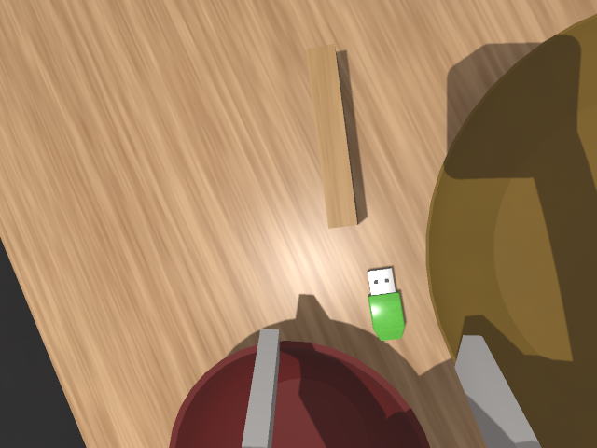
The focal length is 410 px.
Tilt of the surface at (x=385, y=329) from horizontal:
7 degrees
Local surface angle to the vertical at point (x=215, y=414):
41 degrees
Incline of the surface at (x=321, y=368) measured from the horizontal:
43 degrees
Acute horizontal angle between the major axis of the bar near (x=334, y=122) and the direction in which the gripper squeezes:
81 degrees
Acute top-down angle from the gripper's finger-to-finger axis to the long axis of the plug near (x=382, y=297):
79 degrees
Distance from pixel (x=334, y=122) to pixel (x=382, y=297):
8.5cm
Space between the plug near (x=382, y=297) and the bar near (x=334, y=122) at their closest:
2.3cm
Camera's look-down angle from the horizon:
80 degrees
